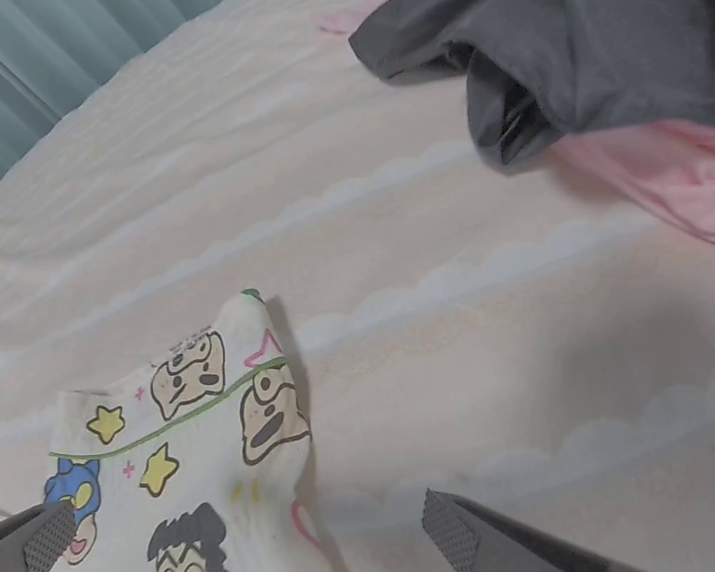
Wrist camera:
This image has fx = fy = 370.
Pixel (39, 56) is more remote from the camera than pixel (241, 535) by 69.6 centimeters.
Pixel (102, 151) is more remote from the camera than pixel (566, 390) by 30.8 centimeters.
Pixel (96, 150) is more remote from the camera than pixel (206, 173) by 17.7 centimeters.
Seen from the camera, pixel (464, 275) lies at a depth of 15.8 centimeters.
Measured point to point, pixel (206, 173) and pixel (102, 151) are 30.5 centimeters apart.
